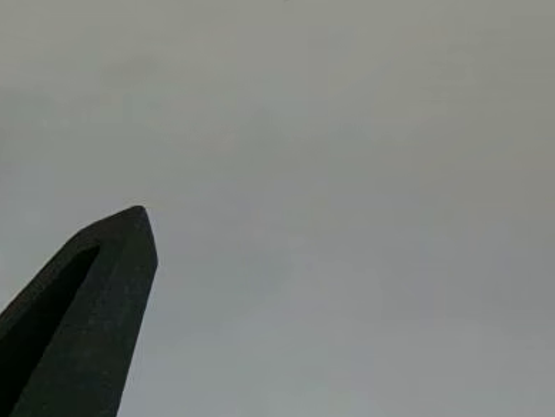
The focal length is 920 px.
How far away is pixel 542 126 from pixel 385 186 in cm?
9.0

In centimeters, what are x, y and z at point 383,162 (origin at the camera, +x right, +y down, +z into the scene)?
(5.2, -2.2, 44.0)

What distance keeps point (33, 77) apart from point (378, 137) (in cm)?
18.4

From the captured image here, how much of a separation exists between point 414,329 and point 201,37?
0.758 feet

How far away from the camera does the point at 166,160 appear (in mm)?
451

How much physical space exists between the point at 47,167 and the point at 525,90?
0.784ft

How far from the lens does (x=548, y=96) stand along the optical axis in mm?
469

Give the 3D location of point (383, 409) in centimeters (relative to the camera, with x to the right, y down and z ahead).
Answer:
(4.0, 7.5, 33.9)

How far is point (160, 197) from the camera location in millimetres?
433

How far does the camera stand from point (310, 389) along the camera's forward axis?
0.349m

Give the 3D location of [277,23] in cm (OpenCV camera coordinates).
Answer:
(0.3, -10.2, 52.9)

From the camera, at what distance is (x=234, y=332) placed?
14.67 inches

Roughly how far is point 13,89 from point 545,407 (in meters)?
0.314

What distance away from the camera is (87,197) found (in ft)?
1.430

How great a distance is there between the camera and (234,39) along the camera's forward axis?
1.704ft

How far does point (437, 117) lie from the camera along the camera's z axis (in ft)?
1.512

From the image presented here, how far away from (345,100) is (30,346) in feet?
1.261

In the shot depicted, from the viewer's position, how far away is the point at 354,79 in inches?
19.22
